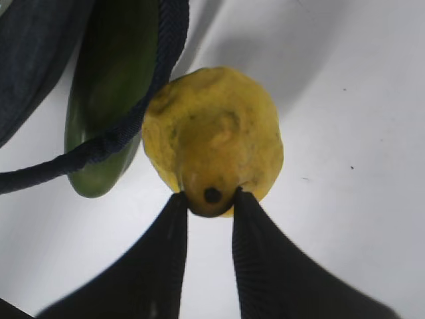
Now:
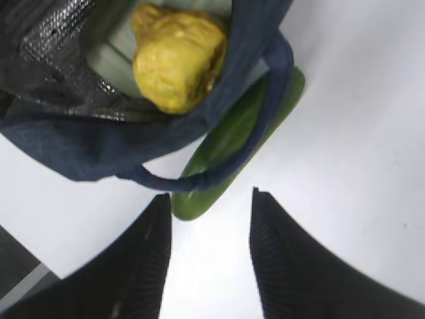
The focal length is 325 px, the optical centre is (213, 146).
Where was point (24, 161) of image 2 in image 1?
out of view
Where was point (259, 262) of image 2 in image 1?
on the gripper
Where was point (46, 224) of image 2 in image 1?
out of view
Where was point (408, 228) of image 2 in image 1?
[361, 164]
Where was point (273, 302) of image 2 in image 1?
on the gripper
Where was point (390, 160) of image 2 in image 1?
[340, 80]
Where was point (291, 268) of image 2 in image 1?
on the gripper
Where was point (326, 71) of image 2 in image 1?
out of view
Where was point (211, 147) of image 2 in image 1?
[89, 86]
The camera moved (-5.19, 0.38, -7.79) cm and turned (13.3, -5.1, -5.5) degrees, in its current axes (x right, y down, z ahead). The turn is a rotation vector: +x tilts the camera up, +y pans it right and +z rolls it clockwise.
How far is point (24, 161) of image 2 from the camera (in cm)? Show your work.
Same point in image 1: out of view, so can't triangulate
Depth ~ 36.6 cm
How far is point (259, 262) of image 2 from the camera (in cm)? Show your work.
Same point in image 1: it moves with the camera, so can't triangulate
Depth ~ 10.8 cm
